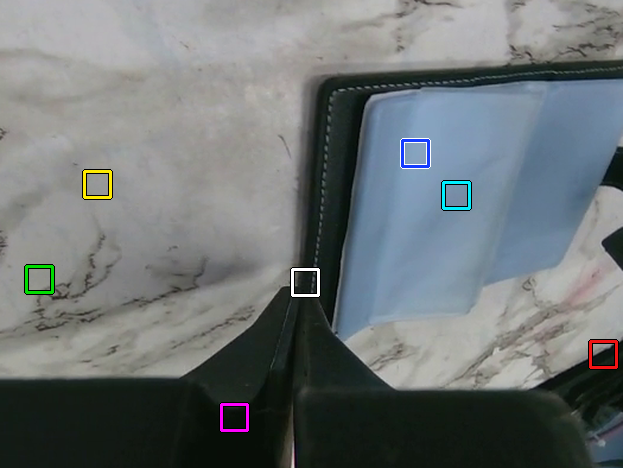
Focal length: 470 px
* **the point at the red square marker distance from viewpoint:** 38.7 centimetres
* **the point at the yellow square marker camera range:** 12.1 centimetres
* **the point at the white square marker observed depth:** 16.9 centimetres
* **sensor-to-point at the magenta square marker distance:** 4.3 centimetres
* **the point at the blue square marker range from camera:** 15.2 centimetres
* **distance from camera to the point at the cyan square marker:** 17.1 centimetres
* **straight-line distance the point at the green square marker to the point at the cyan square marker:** 13.8 centimetres
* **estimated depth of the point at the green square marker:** 12.7 centimetres
